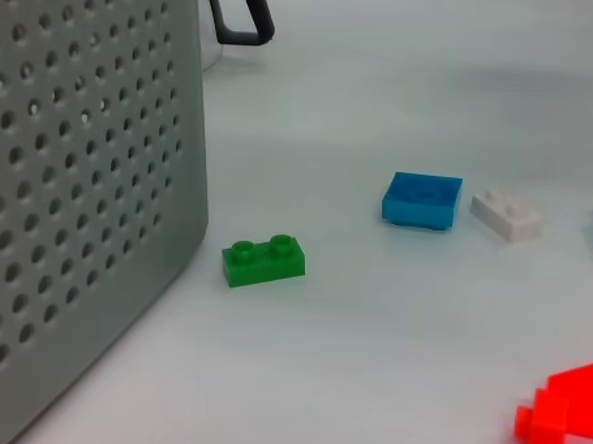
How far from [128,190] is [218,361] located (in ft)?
0.217

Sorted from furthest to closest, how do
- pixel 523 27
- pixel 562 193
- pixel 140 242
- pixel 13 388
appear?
1. pixel 523 27
2. pixel 562 193
3. pixel 140 242
4. pixel 13 388

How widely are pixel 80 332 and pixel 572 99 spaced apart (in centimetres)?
35.1

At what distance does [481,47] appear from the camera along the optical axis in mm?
586

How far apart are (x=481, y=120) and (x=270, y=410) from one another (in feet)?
0.869

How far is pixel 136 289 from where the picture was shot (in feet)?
0.915

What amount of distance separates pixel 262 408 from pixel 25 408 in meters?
0.071

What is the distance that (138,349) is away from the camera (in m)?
0.281

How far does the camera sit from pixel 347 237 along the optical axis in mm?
345

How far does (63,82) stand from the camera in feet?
0.733

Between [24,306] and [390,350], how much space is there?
0.402 ft

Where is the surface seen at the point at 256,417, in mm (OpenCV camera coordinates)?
(-13, 61, 250)

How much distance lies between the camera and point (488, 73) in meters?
0.531

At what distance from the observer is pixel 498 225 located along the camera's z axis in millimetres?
343

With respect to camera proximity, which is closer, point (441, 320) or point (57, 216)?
point (57, 216)

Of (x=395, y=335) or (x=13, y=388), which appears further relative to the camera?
(x=395, y=335)

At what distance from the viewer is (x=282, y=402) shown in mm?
255

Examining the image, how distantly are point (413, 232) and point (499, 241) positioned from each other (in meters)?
0.037

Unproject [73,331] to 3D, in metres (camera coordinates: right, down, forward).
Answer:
(-0.069, 0.034, 0.247)

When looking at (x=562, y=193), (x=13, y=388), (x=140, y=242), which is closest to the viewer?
(x=13, y=388)

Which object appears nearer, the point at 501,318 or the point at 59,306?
the point at 59,306

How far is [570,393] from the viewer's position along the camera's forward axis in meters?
0.241

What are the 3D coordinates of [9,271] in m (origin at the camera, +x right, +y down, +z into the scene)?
(-0.078, 0.013, 0.217)
